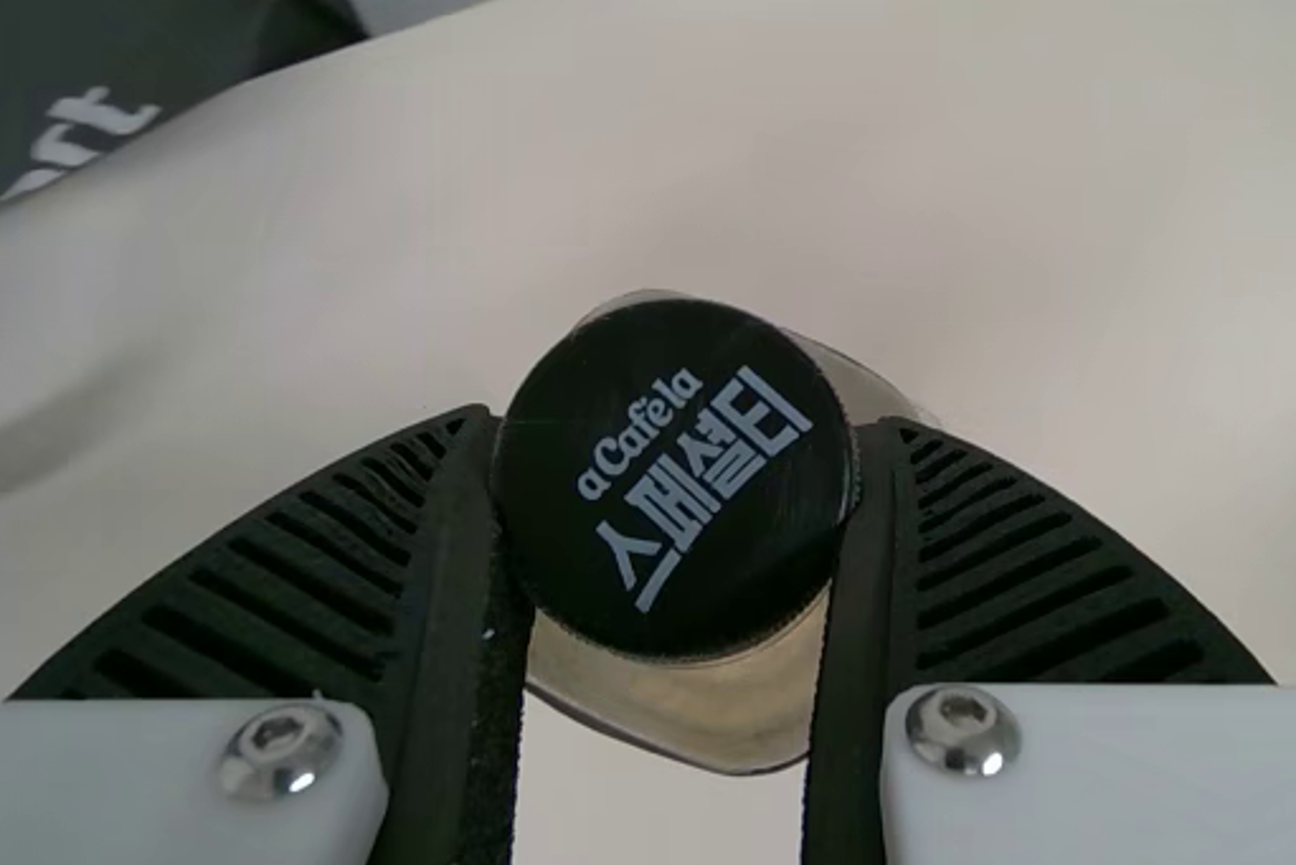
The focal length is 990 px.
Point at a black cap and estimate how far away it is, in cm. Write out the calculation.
Location: (675, 475)
Endpoints: (623, 651), (721, 305)
Size in pixels = sqrt((721 - 623)^2 + (651 - 305)^2) = 360 px
Physical size ≈ 3.8 cm
Depth = focal length * physical size / size in pixels = 990 * 3.8 / 360 = 10.4 cm
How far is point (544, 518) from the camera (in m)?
0.104
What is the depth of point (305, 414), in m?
0.337
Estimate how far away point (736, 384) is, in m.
0.106
